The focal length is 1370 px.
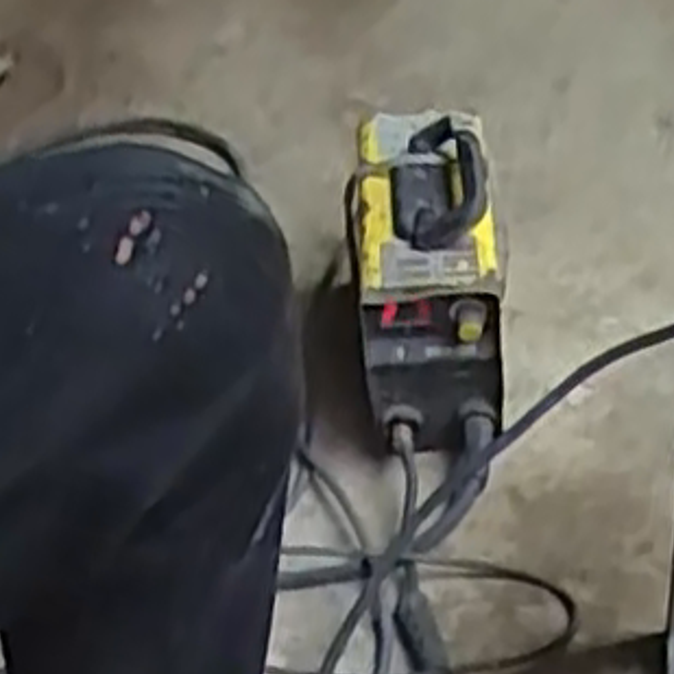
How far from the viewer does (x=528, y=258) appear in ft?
3.929

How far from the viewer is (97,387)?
45.4cm

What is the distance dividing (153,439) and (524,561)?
0.566m

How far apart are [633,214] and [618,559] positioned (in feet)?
1.191

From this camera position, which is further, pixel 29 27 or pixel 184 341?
pixel 29 27

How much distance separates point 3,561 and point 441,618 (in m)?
0.533

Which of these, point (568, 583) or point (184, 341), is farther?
point (568, 583)

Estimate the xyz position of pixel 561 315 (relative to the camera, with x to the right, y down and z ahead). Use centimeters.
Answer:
(19.3, -1.8, 117.4)

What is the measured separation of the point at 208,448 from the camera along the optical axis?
19.06 inches

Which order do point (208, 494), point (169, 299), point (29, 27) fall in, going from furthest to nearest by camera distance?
1. point (29, 27)
2. point (208, 494)
3. point (169, 299)

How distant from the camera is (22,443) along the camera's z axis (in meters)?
0.456

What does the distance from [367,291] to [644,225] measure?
1.130ft

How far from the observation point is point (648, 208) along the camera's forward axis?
1206 mm

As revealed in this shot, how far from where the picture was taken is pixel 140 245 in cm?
45.0

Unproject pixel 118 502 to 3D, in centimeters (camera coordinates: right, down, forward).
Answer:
(-7.6, 5.8, 47.8)

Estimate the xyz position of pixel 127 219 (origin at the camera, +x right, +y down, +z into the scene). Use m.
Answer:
(-0.067, -0.037, 0.451)

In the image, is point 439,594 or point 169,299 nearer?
point 169,299

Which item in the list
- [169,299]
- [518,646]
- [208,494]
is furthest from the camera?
[518,646]

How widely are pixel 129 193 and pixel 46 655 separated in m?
0.189

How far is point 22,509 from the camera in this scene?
0.466 metres

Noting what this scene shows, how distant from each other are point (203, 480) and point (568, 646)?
501mm

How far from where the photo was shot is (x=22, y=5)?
146.7 centimetres

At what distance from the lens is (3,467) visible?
1.501ft
